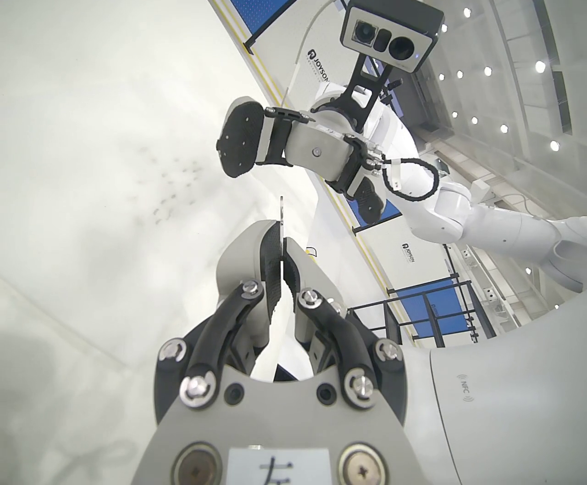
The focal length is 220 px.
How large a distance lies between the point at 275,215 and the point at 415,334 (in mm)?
3895

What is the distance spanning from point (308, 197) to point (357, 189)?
41.2 cm

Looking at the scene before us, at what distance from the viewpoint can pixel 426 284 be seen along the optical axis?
12.071ft

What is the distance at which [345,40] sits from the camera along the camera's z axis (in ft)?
0.522

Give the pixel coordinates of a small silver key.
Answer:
(280,215)

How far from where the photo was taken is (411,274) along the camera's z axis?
3.755 metres

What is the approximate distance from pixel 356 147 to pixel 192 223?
18.2 centimetres

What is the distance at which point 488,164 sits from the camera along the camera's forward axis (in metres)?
4.686

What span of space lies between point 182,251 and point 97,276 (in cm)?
7.6

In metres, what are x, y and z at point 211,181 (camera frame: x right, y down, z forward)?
(-0.096, -0.080, 0.287)

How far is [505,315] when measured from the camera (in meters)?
3.456

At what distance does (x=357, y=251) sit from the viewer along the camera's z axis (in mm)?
3623

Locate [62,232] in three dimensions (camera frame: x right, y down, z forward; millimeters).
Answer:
(-154, -7, 143)

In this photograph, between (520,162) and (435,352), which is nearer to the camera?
(435,352)

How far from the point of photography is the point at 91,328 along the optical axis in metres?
0.142

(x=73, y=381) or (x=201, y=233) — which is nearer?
(x=73, y=381)

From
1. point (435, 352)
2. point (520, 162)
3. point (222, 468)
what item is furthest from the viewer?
point (520, 162)

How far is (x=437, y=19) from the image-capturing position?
132 mm
